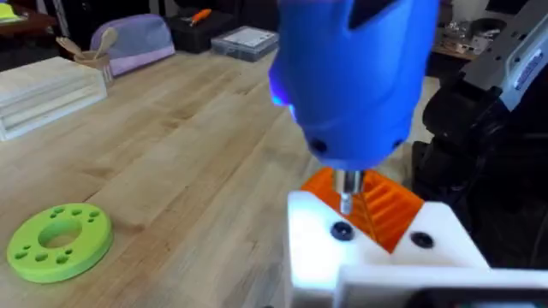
<question>The spot at pixel (266, 219) nearer to the lens than the spot at pixel (301, 292)? True or false?</question>
<answer>False</answer>
<question>closer to camera: the spot at pixel (385, 96) or the spot at pixel (347, 182)? Reply in plain English.</question>
<answer>That's the spot at pixel (385, 96).</answer>
<question>Could you work out the distance between the spot at pixel (372, 139) and the spot at pixel (385, 96)? Reply in plain English.</question>
<answer>Best guess: 0.6 inches.</answer>
<question>Find which of the spot at pixel (38, 192) and the spot at pixel (372, 139) lies farther from the camera. Reply in plain English.</question>
<answer>Farther: the spot at pixel (38, 192)</answer>
<question>Compute the depth of the spot at pixel (324, 134) in camera coordinates. Reply in plain English.</question>
<answer>Roughly 3.8 inches from the viewpoint.</answer>
